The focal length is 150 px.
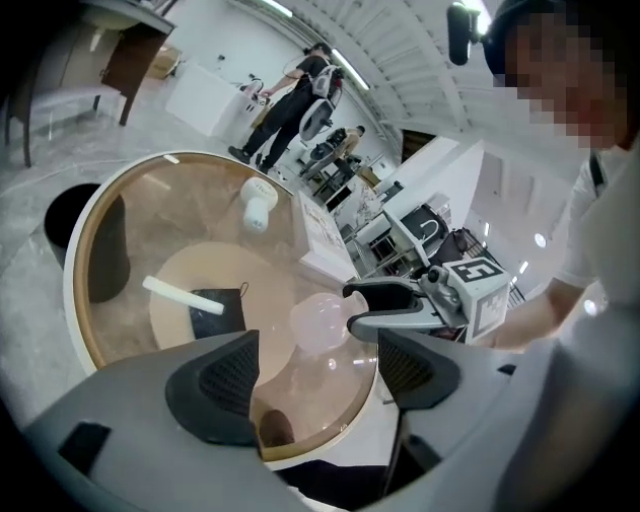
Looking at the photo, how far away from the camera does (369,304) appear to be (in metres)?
0.211

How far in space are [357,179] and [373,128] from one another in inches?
142.06

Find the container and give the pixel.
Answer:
[318,320]

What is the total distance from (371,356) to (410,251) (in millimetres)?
1363

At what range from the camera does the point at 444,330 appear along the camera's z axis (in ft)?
0.401

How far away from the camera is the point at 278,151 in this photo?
5.073ft

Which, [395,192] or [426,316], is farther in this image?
[395,192]

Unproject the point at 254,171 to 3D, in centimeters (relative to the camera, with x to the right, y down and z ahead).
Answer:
(-19.4, -24.8, 39.8)

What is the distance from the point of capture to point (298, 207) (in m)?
0.396

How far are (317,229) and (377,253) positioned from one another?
1952 millimetres

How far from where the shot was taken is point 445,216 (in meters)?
3.011

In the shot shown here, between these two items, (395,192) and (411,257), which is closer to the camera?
(411,257)

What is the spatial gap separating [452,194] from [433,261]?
104.53 inches

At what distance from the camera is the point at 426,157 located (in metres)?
2.208

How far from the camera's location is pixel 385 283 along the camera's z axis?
0.653 feet

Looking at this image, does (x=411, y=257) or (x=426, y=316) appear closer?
(x=426, y=316)

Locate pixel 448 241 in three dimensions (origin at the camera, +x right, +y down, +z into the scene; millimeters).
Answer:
(1587, -177, 1556)

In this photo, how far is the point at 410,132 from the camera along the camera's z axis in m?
2.802
